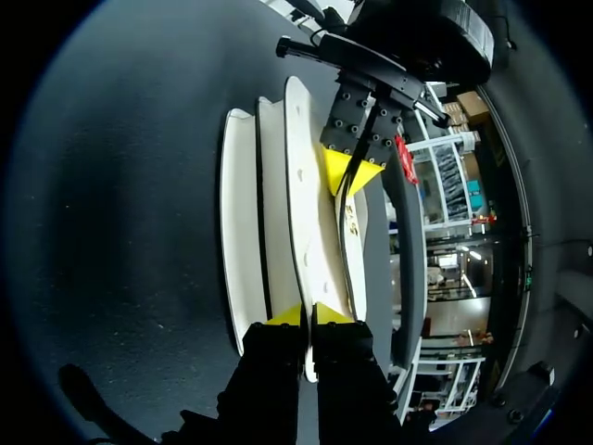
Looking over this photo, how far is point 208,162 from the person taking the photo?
0.400 ft

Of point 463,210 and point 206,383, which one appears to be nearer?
point 206,383

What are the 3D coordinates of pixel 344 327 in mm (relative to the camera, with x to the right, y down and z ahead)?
(16, 43, 78)

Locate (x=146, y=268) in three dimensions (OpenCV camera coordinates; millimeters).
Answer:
(-91, 22, 82)

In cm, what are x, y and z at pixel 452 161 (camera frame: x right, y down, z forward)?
(197.4, -92.2, 200.6)

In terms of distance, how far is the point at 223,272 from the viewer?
12.4 cm

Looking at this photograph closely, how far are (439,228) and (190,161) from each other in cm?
273.3

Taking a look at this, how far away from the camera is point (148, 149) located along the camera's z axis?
8.5cm

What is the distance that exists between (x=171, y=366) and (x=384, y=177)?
1144 millimetres

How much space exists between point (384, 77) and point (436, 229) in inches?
104.65

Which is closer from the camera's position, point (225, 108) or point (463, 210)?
point (225, 108)

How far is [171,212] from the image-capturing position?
3.90 inches

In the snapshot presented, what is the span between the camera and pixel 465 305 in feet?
10.57

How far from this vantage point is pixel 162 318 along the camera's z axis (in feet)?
0.27

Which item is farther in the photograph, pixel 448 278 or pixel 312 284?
pixel 448 278

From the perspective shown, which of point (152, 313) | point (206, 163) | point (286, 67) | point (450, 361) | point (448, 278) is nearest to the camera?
point (152, 313)

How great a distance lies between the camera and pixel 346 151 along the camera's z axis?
0.434 ft

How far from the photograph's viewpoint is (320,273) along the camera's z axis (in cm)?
12.1

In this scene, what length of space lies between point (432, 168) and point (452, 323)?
3.66 metres

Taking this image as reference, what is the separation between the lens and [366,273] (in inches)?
12.82

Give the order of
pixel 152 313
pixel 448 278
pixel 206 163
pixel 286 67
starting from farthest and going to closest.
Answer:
1. pixel 448 278
2. pixel 286 67
3. pixel 206 163
4. pixel 152 313

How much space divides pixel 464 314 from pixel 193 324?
5282 mm

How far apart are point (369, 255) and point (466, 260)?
4.94m
